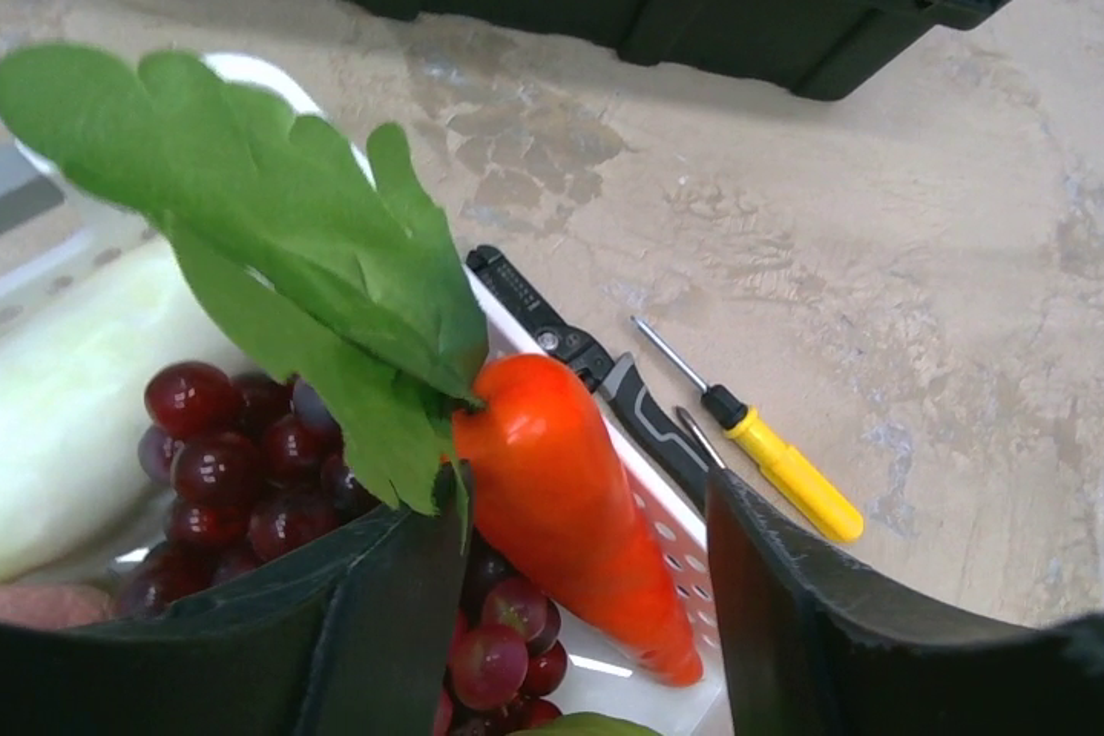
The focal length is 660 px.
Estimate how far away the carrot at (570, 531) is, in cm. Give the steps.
Real size ≈ 3.7 cm
Opposite edges: (509, 559), (634, 504)
Size in pixels = √((634 - 509)² + (559 - 504)²) = 137 px
Depth = focal length × real size / size in pixels = 660 × 3.7 / 137 = 17.8 cm
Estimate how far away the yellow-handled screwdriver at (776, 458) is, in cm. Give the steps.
Real size ≈ 14.4 cm
Opposite edges: (636, 318), (856, 538)
Size in pixels = √((856 - 636)² + (538 - 318)²) = 311 px
Depth = focal length × real size / size in pixels = 660 × 14.4 / 311 = 30.6 cm
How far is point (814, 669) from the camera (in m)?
0.07
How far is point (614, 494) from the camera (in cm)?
17.5
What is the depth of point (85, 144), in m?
0.09
